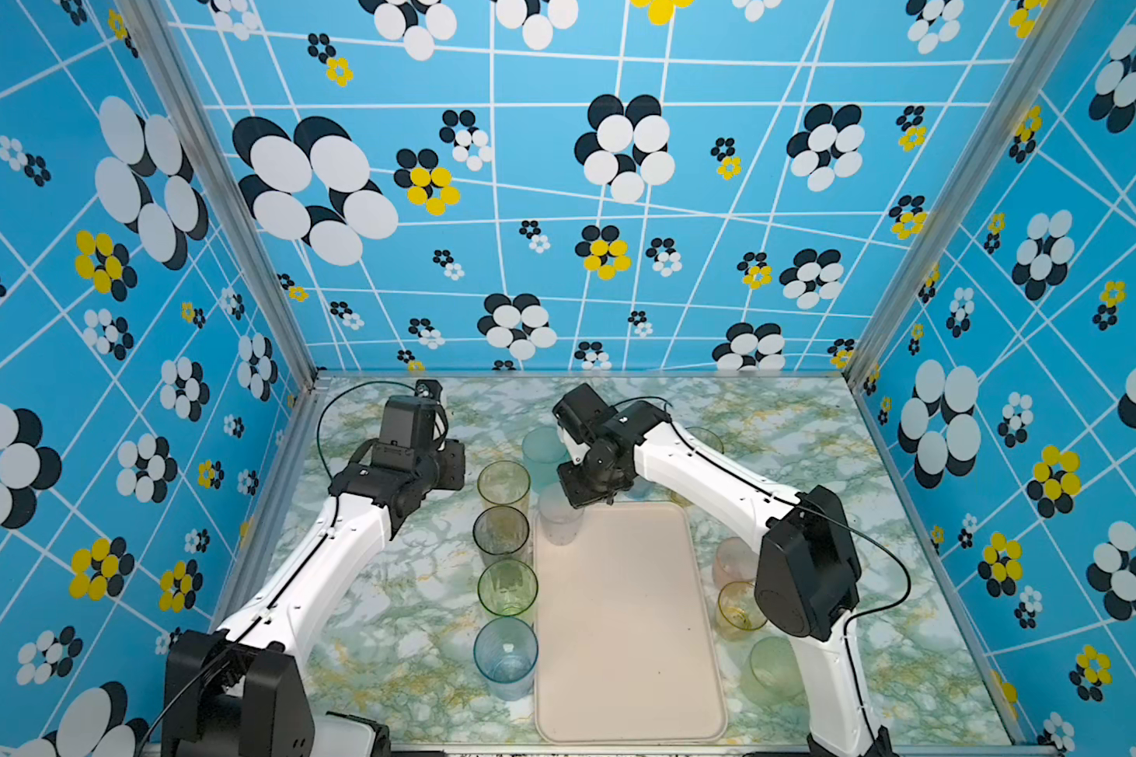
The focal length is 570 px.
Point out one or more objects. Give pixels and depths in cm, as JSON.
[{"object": "blue clear glass front", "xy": [505, 657], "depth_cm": 85.5}]
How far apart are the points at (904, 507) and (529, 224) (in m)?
0.860
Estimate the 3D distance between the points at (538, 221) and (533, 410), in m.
0.366
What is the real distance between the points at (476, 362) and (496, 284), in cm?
20.8
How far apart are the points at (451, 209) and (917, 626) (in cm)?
101.4
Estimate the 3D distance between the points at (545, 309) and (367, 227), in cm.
36.6
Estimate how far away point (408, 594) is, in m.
0.921
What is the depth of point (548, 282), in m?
1.101
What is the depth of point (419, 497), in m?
0.642
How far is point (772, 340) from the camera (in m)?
1.212
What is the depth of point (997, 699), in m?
0.859
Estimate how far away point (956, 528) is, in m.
0.961
